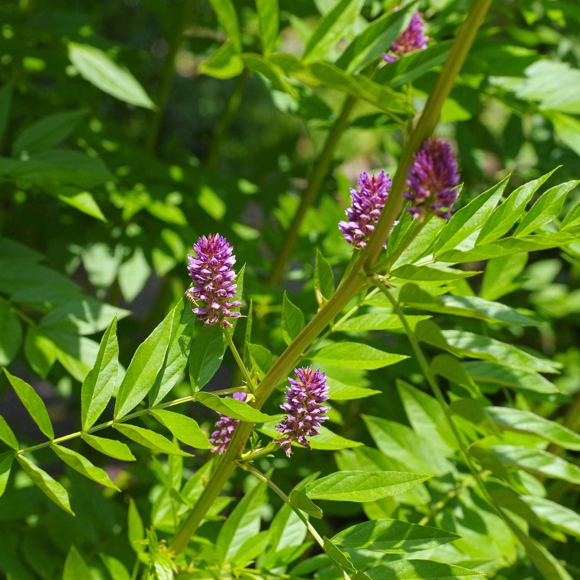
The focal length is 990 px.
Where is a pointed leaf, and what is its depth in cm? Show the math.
Position in the image: (100, 379)
Endpoints: (84, 430), (115, 316)
Size in the image = √((115 − 84)² + (430 − 316)²) = 118 px
Physical size ≈ 5.1 cm
Depth = focal length × physical size ÷ size in the image = 990 × 5.1 ÷ 118 = 42.8 cm
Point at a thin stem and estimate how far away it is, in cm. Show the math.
Position in the image: (122, 420)
Endpoints: (14, 453), (242, 388)
Size in the image = √((242 − 14)² + (453 − 388)²) = 237 px
Physical size ≈ 9.9 cm
Depth = focal length × physical size ÷ size in the image = 990 × 9.9 ÷ 237 = 41.4 cm
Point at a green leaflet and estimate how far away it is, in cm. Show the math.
Position in the image: (393, 536)
Endpoints: (333, 536), (459, 536)
Size in the image = 459 − 333 = 126 px
Physical size ≈ 5.4 cm
Depth = focal length × physical size ÷ size in the image = 990 × 5.4 ÷ 126 = 42.4 cm
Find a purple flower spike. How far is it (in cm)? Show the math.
Position in the image: (213, 280)
Endpoints: (210, 235), (215, 323)
Size in the image = √((215 − 210)² + (323 − 235)²) = 88 px
Physical size ≈ 3.6 cm
Depth = focal length × physical size ÷ size in the image = 990 × 3.6 ÷ 88 = 40.5 cm
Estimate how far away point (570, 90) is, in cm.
64.3
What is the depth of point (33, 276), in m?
0.599
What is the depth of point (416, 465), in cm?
54.6
